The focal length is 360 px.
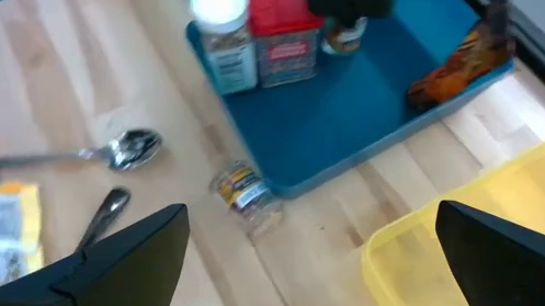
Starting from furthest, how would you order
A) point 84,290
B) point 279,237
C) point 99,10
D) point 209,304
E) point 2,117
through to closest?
point 99,10
point 2,117
point 279,237
point 209,304
point 84,290

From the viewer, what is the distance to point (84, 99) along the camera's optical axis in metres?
0.377

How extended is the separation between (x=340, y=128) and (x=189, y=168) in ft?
0.504

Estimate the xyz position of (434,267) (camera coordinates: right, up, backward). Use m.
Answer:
(0.142, -0.100, -0.303)

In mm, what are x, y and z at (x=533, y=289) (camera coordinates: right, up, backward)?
(56, -29, -73)

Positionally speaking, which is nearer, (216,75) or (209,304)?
(209,304)

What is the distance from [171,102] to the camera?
375 millimetres

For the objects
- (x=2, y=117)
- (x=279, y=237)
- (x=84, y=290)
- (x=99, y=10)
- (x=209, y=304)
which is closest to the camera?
(x=84, y=290)

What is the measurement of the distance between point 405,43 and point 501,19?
149mm

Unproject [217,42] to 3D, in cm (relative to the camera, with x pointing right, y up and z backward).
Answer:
(-4.5, 9.1, -29.9)

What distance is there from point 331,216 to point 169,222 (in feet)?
0.813

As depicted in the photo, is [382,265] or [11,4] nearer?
[382,265]

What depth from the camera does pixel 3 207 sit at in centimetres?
30.3

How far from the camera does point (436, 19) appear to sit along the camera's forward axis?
394 mm

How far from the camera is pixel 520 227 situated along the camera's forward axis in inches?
3.36

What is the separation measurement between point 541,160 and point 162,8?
443mm

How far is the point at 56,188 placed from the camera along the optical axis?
1.104 ft

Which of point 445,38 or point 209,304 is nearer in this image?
point 209,304

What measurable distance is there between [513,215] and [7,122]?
1.641 ft

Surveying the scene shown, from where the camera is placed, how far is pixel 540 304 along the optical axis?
0.072 metres

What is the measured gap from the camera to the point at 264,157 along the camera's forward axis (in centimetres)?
34.8

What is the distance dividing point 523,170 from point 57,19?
0.530 meters

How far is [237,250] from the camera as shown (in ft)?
1.023
